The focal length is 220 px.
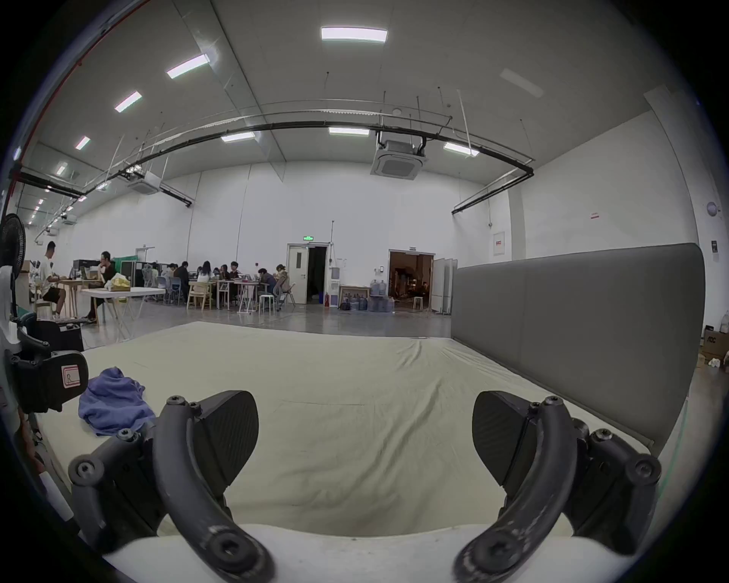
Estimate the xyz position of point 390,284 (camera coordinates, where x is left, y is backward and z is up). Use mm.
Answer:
(-939, -7742, 273)

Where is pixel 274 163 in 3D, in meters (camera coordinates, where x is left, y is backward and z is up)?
(2.994, -5.984, 4.306)

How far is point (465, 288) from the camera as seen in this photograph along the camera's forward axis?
129.6 cm

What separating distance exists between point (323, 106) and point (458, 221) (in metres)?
6.092

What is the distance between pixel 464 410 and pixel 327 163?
8394 mm

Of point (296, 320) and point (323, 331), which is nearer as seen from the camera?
point (323, 331)

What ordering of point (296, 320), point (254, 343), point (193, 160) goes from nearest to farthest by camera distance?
point (254, 343), point (296, 320), point (193, 160)

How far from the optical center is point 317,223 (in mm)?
7073

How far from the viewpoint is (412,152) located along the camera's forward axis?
3571 millimetres

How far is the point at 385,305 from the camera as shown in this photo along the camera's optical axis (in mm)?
6634

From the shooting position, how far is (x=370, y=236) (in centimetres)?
724.0

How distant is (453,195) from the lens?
741.4 centimetres

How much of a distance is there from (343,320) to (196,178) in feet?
28.690

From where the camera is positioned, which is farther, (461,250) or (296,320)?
(461,250)

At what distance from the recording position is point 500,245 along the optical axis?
7030 mm

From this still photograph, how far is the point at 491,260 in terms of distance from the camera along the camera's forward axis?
7.612 meters

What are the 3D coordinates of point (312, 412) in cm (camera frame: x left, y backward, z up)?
(14.3, -52.6, -33.3)

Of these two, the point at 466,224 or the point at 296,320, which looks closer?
the point at 296,320

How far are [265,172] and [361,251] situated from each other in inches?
190.36

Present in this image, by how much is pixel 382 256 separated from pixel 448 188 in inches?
152.80

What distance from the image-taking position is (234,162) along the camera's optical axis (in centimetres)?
636.1

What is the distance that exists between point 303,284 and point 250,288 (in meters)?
2.269

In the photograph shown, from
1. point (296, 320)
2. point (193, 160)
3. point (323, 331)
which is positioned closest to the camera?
point (323, 331)
